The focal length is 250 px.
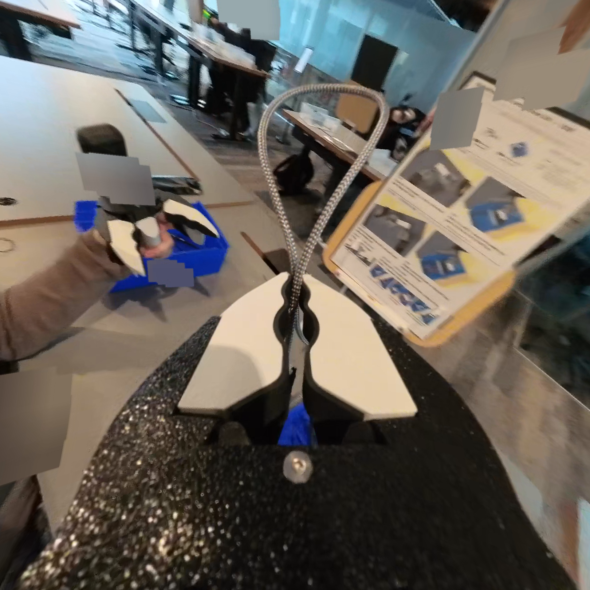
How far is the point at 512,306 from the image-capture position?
2.806 meters

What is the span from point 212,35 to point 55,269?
4.186m

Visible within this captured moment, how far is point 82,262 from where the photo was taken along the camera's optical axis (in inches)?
14.96

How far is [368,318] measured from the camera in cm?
9.5

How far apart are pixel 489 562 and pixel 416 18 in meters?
4.855

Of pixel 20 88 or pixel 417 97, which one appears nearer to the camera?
pixel 20 88

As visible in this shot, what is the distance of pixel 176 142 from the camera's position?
1.120 meters

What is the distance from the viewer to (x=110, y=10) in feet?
15.751

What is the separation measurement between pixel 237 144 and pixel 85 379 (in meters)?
3.581

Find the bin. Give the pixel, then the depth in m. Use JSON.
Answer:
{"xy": [204, 252], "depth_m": 0.601}

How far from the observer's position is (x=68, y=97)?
105.8cm

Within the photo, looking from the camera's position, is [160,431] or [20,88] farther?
[20,88]

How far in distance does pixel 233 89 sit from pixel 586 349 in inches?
185.48

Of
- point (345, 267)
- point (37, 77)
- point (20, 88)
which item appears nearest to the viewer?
point (345, 267)

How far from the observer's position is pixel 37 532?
0.323 meters

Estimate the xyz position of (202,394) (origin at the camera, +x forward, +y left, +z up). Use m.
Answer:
(0.067, 0.025, -0.027)

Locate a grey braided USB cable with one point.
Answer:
(273, 191)

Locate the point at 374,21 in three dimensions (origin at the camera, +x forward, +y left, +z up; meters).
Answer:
(3.409, -1.090, 3.760)

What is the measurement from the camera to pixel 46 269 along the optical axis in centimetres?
38.8
